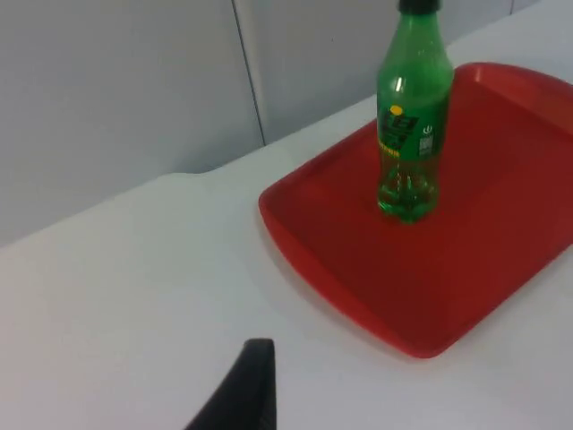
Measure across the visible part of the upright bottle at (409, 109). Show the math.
True size ≈ 6.0 cm
Endpoints: (377, 105), (448, 114)
Apparent size = sqrt((448 - 377)^2 + (114 - 105)^2) = 72 px
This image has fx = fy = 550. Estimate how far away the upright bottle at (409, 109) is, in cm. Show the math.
Distance from the camera = focal length * true size / apparent size = 550 * 6.0 / 72 = 45.8 cm
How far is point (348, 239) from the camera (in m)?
0.56
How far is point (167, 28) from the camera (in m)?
0.55
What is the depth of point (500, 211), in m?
0.56
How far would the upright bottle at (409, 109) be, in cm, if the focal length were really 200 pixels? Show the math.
Distance from the camera = focal length * true size / apparent size = 200 * 6.0 / 72 = 16.7 cm
